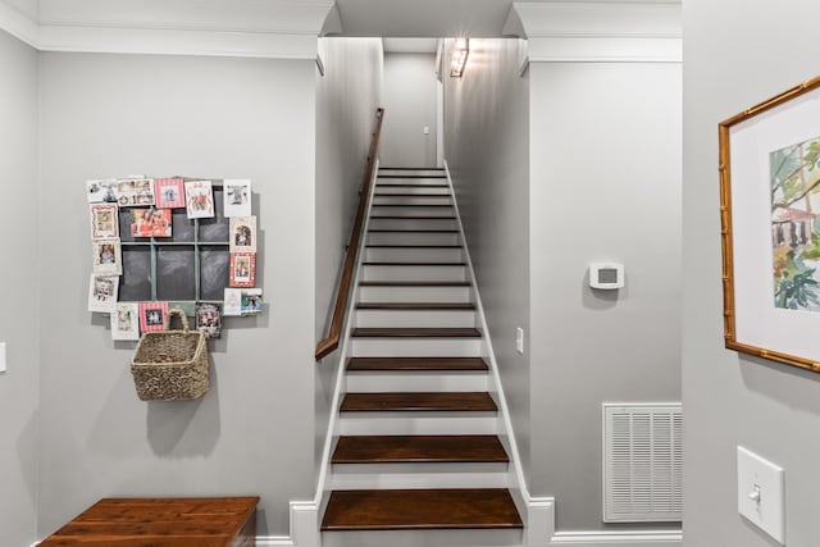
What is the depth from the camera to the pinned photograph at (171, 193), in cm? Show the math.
Opposite edges: (169, 178), (169, 208)
Real span across the view ≈ 13.3 cm
Span in the image = 208 − 178 = 30 px
Focal length ≈ 520 px
Depth = focal length × real span ÷ span in the image = 520 × 13.3 ÷ 30 = 230.5 cm
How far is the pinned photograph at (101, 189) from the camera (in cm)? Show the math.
Opposite edges: (86, 191), (114, 191)
Real span across the view ≈ 12.1 cm
Span in the image = 114 − 86 = 28 px
Depth = focal length × real span ÷ span in the image = 520 × 12.1 ÷ 28 = 224.7 cm
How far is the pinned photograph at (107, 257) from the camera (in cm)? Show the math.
Opposite edges: (107, 239), (107, 275)
Real span across the view ≈ 15.3 cm
Span in the image = 275 − 239 = 36 px
Depth = focal length × real span ÷ span in the image = 520 × 15.3 ÷ 36 = 221.0 cm
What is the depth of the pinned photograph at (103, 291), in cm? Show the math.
Opposite edges: (103, 275), (103, 313)
Real span across the view ≈ 16.3 cm
Span in the image = 313 − 275 = 38 px
Depth = focal length × real span ÷ span in the image = 520 × 16.3 ÷ 38 = 223.1 cm
